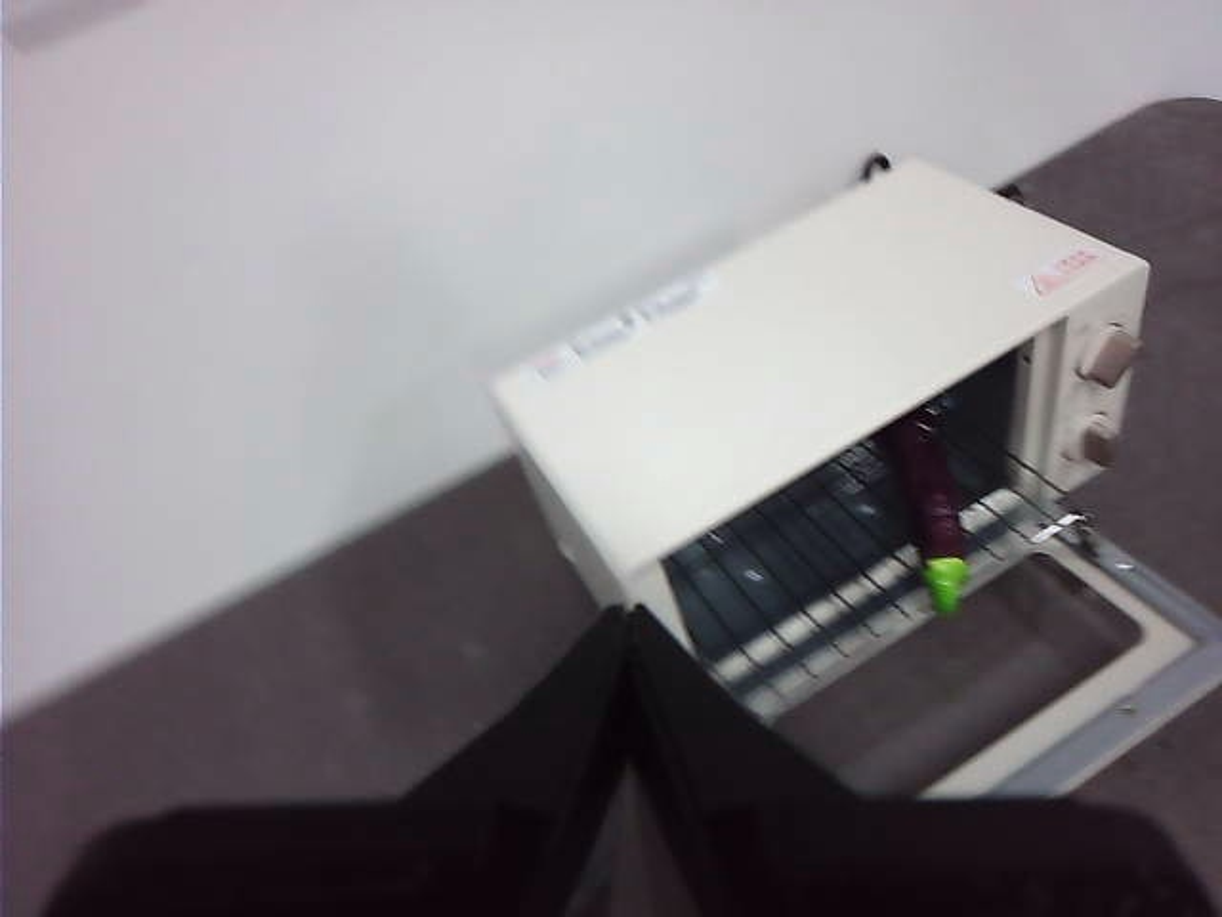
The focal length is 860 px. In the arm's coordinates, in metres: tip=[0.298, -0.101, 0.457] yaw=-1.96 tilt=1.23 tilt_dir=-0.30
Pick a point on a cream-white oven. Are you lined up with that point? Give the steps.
Cream-white oven: at (802, 354)
Spot straight below the gripper: below the image
Gap right in the image ≈ 0.055 m
Gap up in the image ≈ 0.369 m
Image right, in the arm's axes = (cos(yaw), sin(yaw)) = (cos(-1.96), sin(-1.96)) = (-0.379, -0.925)
Image up, in the arm's axes = (-sin(yaw), cos(yaw)) = (0.925, -0.379)
Move = gap right · image right + gap up · image up = 0.055 · (-0.379, -0.925) + 0.369 · (0.925, -0.379) = (0.320, -0.191) m
New position = tip + move = (0.298, -0.101) + (0.320, -0.191) = (0.618, -0.292) m
Distance to move = √(0.320² + (-0.191)²) = 0.373 m
Lined up (within 0.02 m)? 0.373 ≥ 0.02, so no
